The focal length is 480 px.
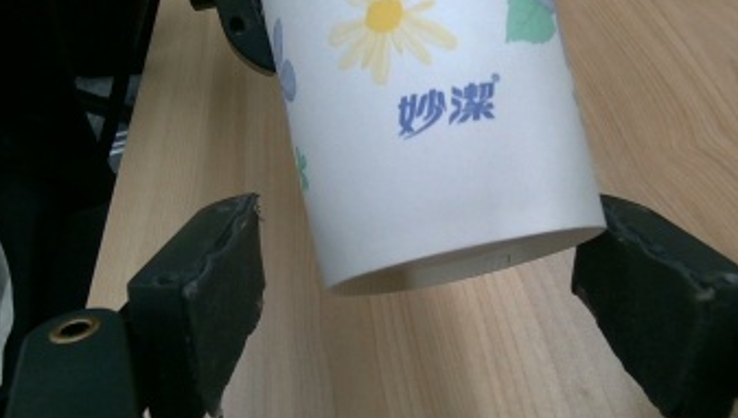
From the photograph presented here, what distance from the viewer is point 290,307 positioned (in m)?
0.212

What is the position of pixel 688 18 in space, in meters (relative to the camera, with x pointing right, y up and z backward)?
(0.190, 0.114, -0.274)

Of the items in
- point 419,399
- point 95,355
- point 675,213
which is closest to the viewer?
point 95,355

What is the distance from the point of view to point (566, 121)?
0.262 ft

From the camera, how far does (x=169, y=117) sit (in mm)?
310

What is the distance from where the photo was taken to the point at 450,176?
0.073m

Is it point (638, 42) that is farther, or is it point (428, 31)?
point (638, 42)

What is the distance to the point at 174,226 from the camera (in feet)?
0.831

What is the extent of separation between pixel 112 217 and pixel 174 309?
0.231 m

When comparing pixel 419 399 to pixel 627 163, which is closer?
pixel 419 399

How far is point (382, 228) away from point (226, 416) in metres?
0.150

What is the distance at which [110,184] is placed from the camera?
388mm

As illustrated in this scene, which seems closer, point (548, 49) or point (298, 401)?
point (548, 49)

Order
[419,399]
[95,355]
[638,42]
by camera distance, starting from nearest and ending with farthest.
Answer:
[95,355], [419,399], [638,42]

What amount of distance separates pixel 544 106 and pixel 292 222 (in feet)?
0.582

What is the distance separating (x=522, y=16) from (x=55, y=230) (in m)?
0.337

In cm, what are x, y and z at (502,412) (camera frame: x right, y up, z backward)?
(4.8, -7.3, -17.1)

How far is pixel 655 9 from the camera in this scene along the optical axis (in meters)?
0.284

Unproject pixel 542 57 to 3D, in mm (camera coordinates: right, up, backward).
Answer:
(29, 25, -78)

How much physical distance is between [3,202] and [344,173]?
1.037 feet

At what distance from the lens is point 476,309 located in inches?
7.68

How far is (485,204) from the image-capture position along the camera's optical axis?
2.88 inches

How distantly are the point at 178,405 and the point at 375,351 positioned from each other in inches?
5.11
